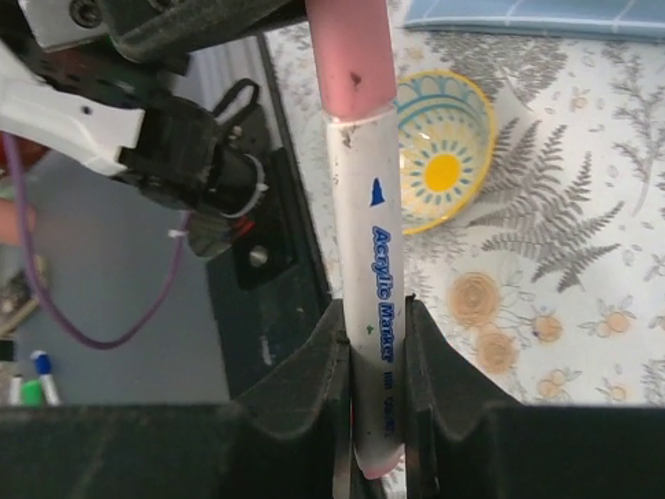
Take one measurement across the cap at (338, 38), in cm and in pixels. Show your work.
Physical span ≈ 1.2 cm
Endpoints: (311, 42), (389, 31)
Apparent span = √((389 − 311)² + (42 − 31)²) = 79 px
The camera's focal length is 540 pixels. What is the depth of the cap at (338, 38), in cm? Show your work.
Distance = focal length × physical span ÷ apparent span = 540 × 1.2 ÷ 79 = 8.2 cm
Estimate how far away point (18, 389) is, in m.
0.665
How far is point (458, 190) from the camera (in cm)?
40.5
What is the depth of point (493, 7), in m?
0.429
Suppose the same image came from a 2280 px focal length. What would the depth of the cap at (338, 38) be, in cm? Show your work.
Distance = focal length × physical span ÷ apparent span = 2280 × 1.2 ÷ 79 = 34.6 cm
